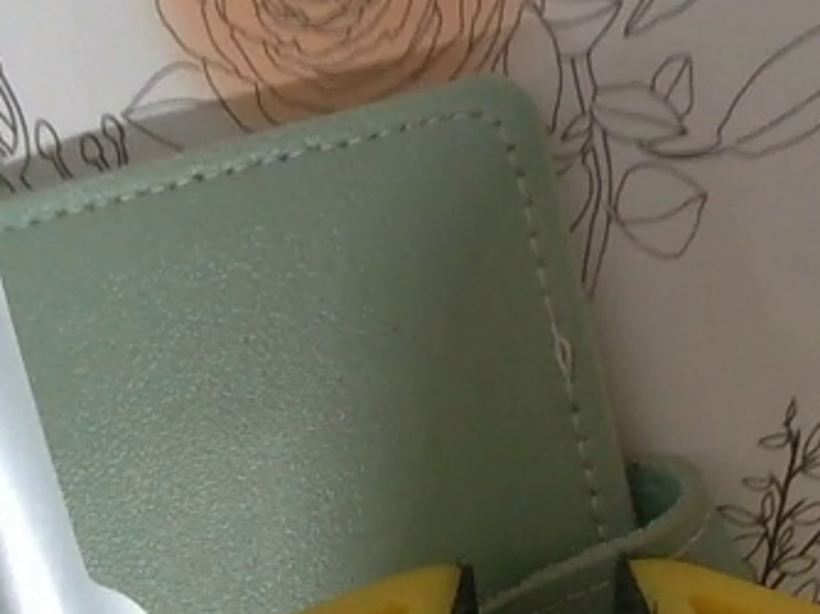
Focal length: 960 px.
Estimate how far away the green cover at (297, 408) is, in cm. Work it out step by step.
Physical size: about 6.8 cm
Edge pixels: (135, 601), (540, 123)
Apparent size = sqrt((540 - 135)^2 + (601 - 123)^2) = 627 px
Depth = focal length * physical size / apparent size = 960 * 6.8 / 627 = 10.4 cm
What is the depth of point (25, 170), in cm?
10.5
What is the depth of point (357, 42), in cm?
9.9
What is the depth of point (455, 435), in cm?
9.7
